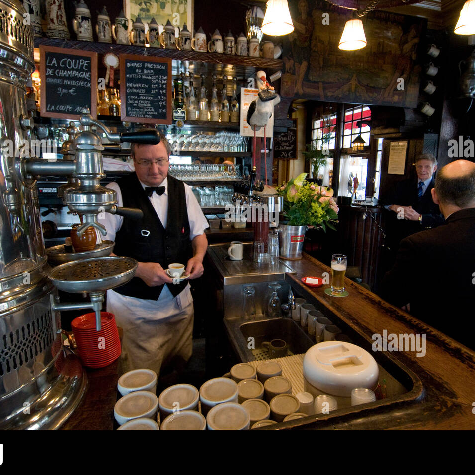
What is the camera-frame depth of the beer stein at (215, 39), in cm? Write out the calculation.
Edge pixels: (217, 29), (219, 53)
Physical size across the line of sight ≈ 26.0 cm
Size in pixels = sqrt((219 - 217)^2 + (53 - 29)^2) = 24 px
Focal length ≈ 350 px
Depth = focal length * physical size / size in pixels = 350 * 26.0 / 24 = 379.2 cm
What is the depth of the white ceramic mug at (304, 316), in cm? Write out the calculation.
Edge pixels: (311, 303), (300, 326)
Physical size across the line of sight ≈ 13.0 cm
Size in pixels = sqrt((311 - 300)^2 + (326 - 303)^2) = 25 px
Depth = focal length * physical size / size in pixels = 350 * 13.0 / 25 = 182.0 cm
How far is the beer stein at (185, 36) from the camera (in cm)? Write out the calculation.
Edge pixels: (184, 24), (185, 50)
Physical size across the line of sight ≈ 27.1 cm
Size in pixels = sqrt((185 - 184)^2 + (50 - 24)^2) = 26 px
Depth = focal length * physical size / size in pixels = 350 * 27.1 / 26 = 364.8 cm
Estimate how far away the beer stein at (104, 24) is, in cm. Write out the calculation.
Edge pixels: (103, 6), (105, 42)
Physical size across the line of sight ≈ 35.2 cm
Size in pixels = sqrt((105 - 103)^2 + (42 - 6)^2) = 36 px
Depth = focal length * physical size / size in pixels = 350 * 35.2 / 36 = 342.2 cm
